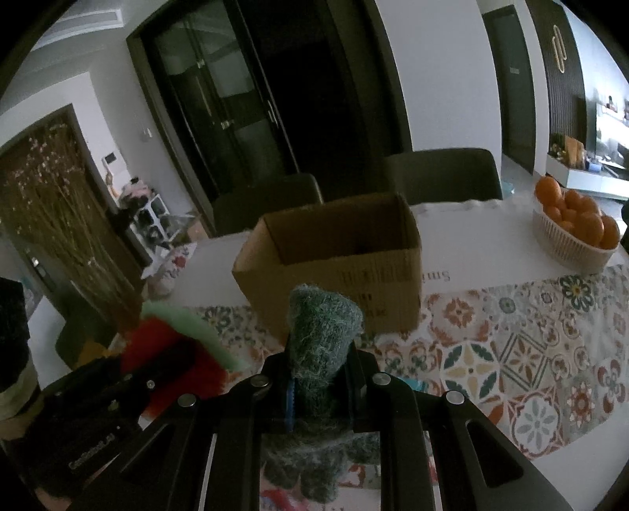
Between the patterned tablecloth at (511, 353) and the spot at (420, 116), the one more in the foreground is the patterned tablecloth at (511, 353).
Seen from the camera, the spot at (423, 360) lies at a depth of 0.30 metres.
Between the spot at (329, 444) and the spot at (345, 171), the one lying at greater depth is the spot at (345, 171).
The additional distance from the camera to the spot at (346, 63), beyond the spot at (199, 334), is 0.92 metres.
